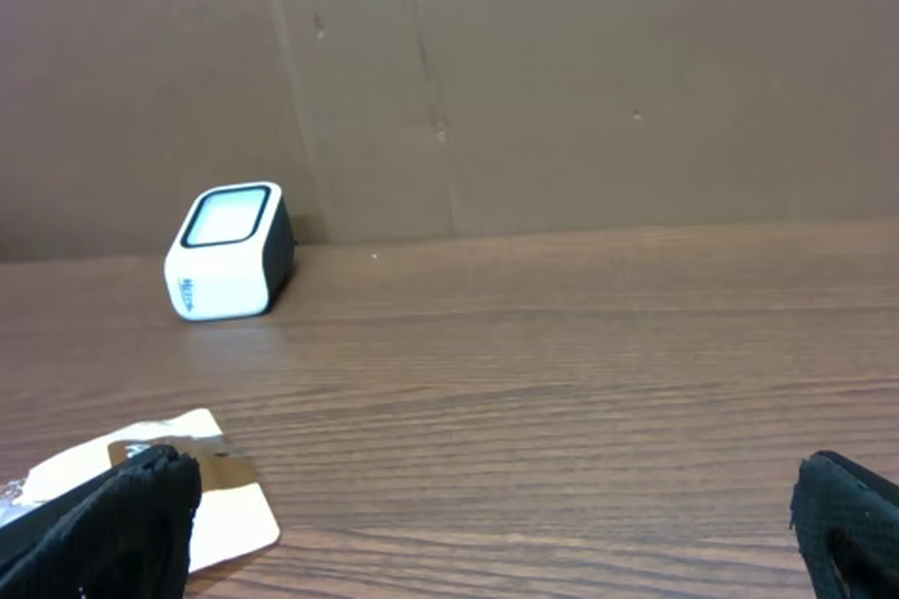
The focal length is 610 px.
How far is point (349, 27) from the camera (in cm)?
57.8
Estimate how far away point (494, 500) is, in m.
0.326
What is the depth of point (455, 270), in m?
0.584
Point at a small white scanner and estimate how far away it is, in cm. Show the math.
Pixel: (230, 260)
Edges: (166, 258), (295, 244)
Size in pixels = √((295 - 166)² + (258 - 244)²) = 130 px
Actual size ≈ 11.7 cm
Depth = focal length · actual size / size in pixels = 610 · 11.7 / 130 = 54.9 cm
